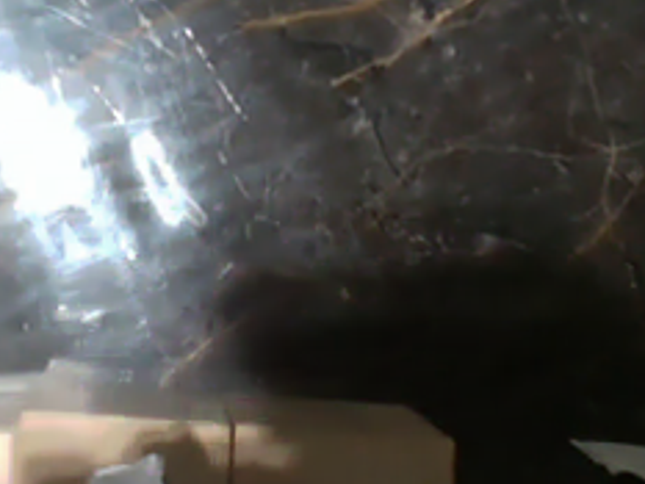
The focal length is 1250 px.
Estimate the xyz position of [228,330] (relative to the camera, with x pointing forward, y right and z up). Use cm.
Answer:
(32.9, -2.5, -2.3)

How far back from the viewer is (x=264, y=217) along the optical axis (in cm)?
33.0

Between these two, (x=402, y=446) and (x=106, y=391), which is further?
(x=106, y=391)

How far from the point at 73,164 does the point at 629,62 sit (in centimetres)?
14.9

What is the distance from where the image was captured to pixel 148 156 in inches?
12.83

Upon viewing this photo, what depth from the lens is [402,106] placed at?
0.336 m

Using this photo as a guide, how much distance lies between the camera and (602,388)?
344 mm

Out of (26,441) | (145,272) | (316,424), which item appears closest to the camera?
(26,441)

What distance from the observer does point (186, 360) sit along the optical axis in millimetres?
328

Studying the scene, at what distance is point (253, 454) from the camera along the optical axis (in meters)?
0.281

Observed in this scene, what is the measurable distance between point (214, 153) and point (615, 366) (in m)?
0.119

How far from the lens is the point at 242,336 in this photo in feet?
1.082

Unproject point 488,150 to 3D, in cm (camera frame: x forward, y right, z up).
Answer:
(33.9, 4.3, 2.4)

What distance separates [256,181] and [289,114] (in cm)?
2.0

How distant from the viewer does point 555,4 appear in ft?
1.122

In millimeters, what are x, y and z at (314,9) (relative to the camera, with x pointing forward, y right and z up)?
(332, -2, 61)

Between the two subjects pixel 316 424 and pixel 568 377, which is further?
pixel 568 377

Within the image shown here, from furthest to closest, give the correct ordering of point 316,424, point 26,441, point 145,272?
point 145,272, point 316,424, point 26,441

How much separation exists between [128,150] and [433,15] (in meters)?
0.088

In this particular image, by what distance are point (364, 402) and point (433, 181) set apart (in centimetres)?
6.1

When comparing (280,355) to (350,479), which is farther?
(280,355)

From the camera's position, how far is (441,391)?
33.8 cm

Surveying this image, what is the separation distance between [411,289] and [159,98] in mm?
83
